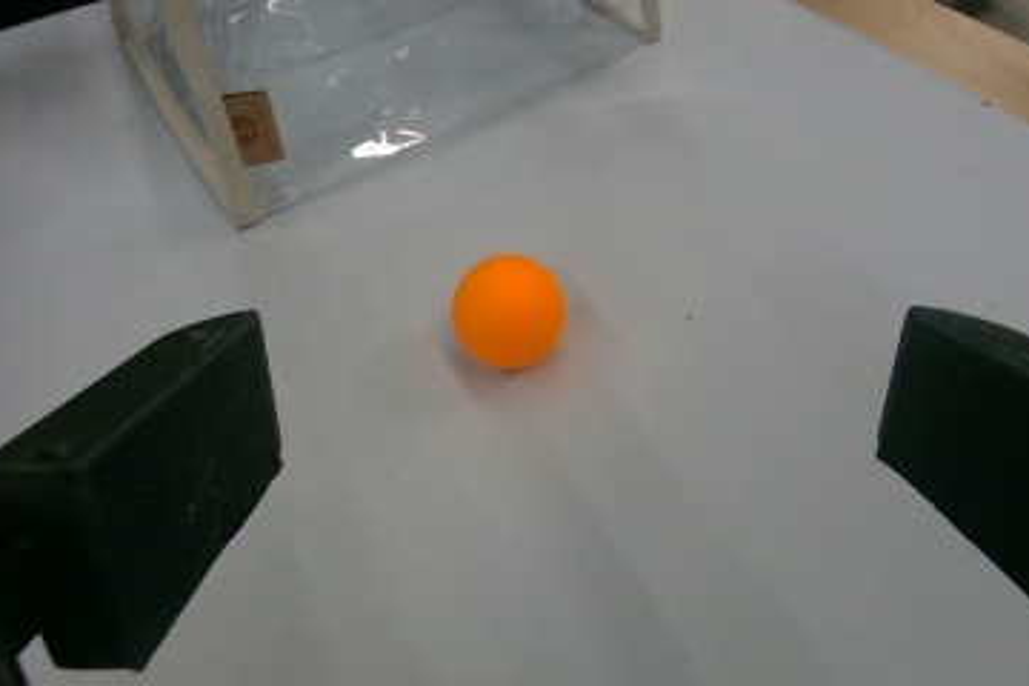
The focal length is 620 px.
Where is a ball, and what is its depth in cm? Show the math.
Position in the image: (507, 310)
Edges: (510, 252), (510, 370)
Size in the image = 370 − 252 = 118 px
Actual size ≈ 4.1 cm
Distance from the camera = focal length × actual size ÷ size in the image = 620 × 4.1 ÷ 118 = 21.5 cm
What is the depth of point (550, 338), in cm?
21.6
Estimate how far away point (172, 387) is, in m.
0.07
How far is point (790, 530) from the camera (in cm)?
19.2
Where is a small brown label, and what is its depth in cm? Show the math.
Position in the image: (250, 130)
Edges: (244, 92), (265, 163)
Size in the image = √((265 − 244)² + (163 − 92)²) = 74 px
Actual size ≈ 3.0 cm
Distance from the camera = focal length × actual size ÷ size in the image = 620 × 3.0 ÷ 74 = 25.1 cm
